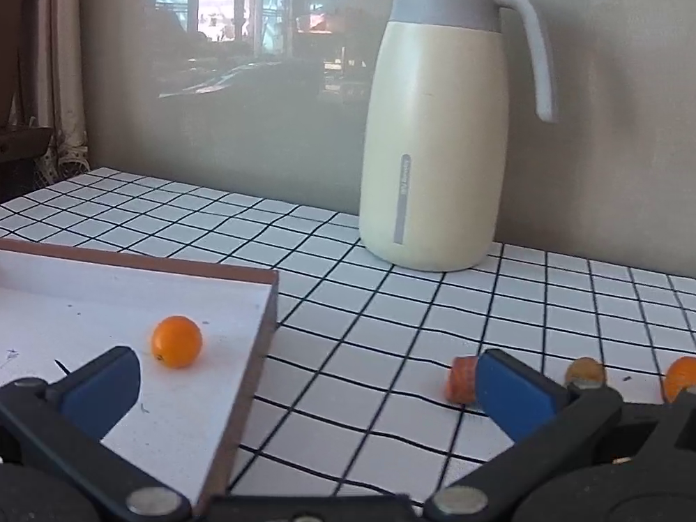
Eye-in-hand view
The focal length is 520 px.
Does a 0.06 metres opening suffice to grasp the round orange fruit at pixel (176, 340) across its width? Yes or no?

yes

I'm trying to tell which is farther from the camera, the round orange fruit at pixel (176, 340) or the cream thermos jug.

cream thermos jug

